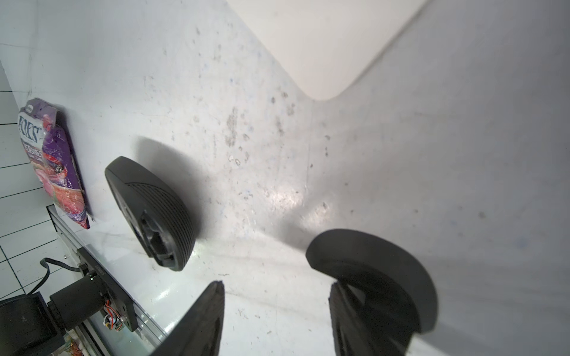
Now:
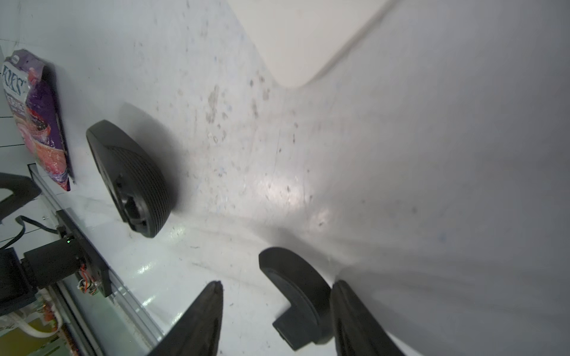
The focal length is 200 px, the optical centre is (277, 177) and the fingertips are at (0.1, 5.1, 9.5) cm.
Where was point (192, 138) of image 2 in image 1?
[212, 164]
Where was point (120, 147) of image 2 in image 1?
[140, 183]
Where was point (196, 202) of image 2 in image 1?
[221, 228]
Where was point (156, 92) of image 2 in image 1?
[171, 122]
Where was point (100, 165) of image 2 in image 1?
[121, 202]
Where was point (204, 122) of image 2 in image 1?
[224, 146]
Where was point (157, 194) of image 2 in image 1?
[181, 223]
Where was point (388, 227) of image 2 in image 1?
[451, 235]
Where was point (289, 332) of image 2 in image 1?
out of view
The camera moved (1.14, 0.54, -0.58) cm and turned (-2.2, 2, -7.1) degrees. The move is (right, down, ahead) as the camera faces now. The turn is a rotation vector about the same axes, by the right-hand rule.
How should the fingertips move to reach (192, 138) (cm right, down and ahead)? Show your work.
In image 1: (212, 164)
Lens distortion: small
With the camera's turn undone = (212, 164) rotated by (2.2, -2, 7.1) degrees = (207, 148)
Shift in x = 207 - 192 = 15 px
Pixels from centre = 207 - 277 = -70 px
Depth = (focal length * move right - pixels from centre * move ahead) / shift = (200 * 1.14 - (-70) * (-0.58)) / 15 = (228 - 40.6) / 15 = 187.4 / 15 = 12.5 cm
Right of the camera = (x - centre x) * depth / focal length = (192 - 277) * 12.5 / 200 = -5.3 cm
Down from the camera = (y - centre y) * depth / focal length = (138 - 177) * 12.5 / 200 = -2.4 cm
From the fingertips = (right, down, depth) - fingertips = (-5.3, -2.4, 12.5) - (0.1, 5.1, 9.5) = (-5.4, -7.5, 3.0) cm
If I closed now, would that point be between the fingertips? no
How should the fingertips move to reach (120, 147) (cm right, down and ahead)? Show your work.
In image 1: (140, 183)
Lens distortion: small, but non-square pixels can throw off triangulation
Depth: about 13.1 cm
Right of the camera: about -10.3 cm
Down from the camera: about -1.8 cm
From the fingertips = (right, down, depth) - fingertips = (-10.3, -1.8, 13.1) - (0.1, 5.1, 9.5) = (-10.4, -6.9, 3.6) cm
If I closed now, would that point be between the fingertips? no
